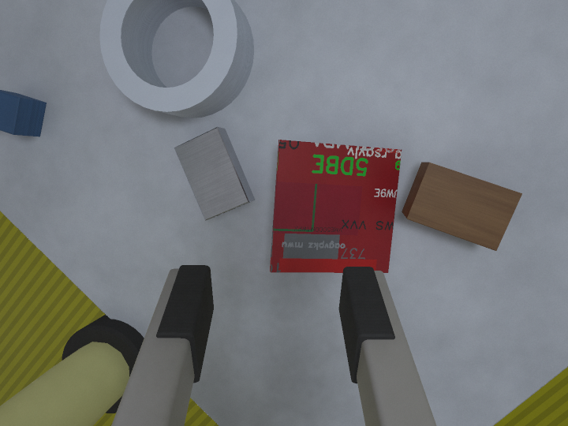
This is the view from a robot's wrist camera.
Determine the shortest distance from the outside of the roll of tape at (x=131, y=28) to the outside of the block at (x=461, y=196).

16.2 centimetres

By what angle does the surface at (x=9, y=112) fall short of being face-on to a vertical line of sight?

0°

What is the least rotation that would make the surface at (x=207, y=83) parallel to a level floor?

0°

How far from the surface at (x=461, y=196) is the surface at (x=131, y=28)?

28.6 centimetres

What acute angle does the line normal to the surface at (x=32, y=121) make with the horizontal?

0°

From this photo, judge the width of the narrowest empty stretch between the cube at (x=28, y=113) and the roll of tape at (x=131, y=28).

9.7 centimetres

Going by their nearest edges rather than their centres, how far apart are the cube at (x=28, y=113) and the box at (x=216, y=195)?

14.4 centimetres

